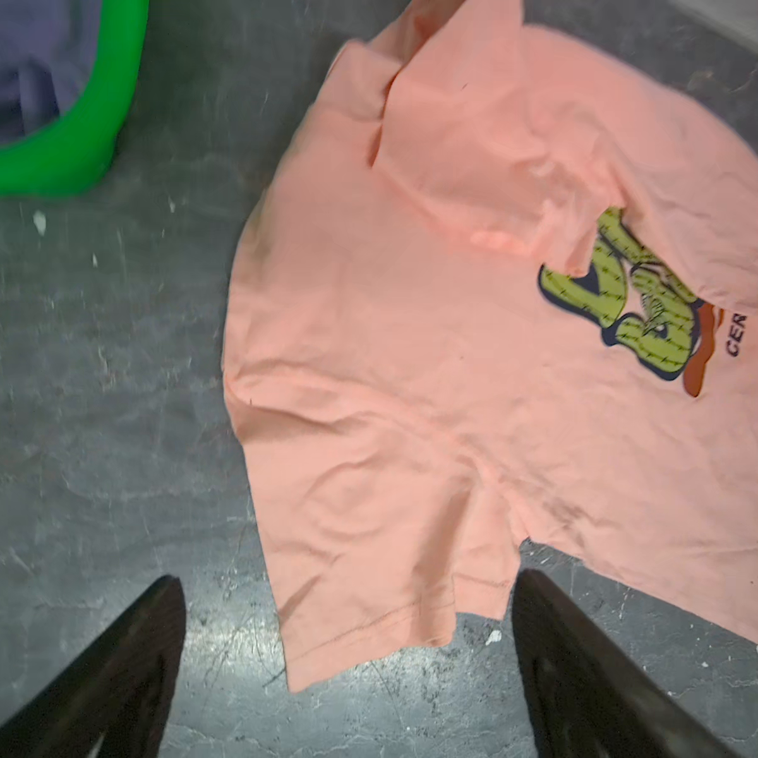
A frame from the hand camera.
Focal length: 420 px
1. What's the along-axis gap between the gripper tips and the peach-pink cotton t-shirt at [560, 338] in mm? Return JSON.
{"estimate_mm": 232}
2. Right or left: which way to slide the gripper toward the peach-pink cotton t-shirt? Return JSON.
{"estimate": "right"}
